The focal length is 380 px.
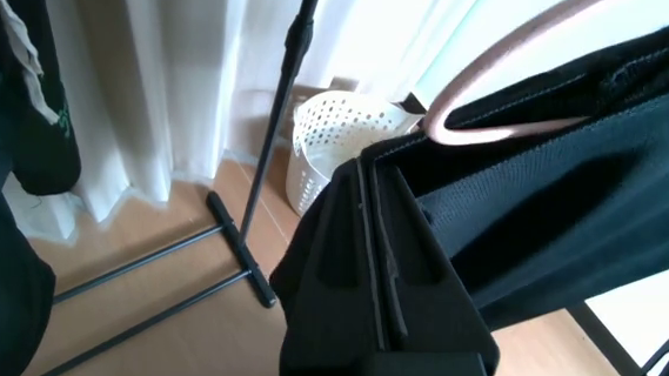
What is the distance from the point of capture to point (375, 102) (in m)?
1.255

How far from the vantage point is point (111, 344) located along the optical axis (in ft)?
3.042

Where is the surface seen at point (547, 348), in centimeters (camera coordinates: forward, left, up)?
(132.5, -74.7, -56.4)

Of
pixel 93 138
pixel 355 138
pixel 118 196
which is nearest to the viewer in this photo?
pixel 93 138

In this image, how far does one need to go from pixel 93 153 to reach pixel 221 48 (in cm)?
40.5

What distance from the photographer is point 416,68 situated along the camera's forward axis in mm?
1531

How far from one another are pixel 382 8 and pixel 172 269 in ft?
3.074

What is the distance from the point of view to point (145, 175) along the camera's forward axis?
105.5cm

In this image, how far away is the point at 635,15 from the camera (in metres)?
1.006

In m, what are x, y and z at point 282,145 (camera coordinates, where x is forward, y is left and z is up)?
(1.388, 0.187, 0.156)

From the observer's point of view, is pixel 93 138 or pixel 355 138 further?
pixel 355 138

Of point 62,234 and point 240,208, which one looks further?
point 240,208

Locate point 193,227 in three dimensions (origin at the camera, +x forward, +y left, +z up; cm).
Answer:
(116.3, 42.9, -12.0)

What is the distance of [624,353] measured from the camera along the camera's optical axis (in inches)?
51.95

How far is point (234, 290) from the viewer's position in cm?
109.8

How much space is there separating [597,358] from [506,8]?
1.281 meters

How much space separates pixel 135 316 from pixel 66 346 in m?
0.154

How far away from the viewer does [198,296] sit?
1049 millimetres

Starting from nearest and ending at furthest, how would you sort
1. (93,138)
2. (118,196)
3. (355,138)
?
(93,138) → (118,196) → (355,138)

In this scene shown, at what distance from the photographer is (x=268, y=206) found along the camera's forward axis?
1.287 meters

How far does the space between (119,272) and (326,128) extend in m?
0.758

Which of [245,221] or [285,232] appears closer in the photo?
[245,221]

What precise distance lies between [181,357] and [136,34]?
76.6 cm
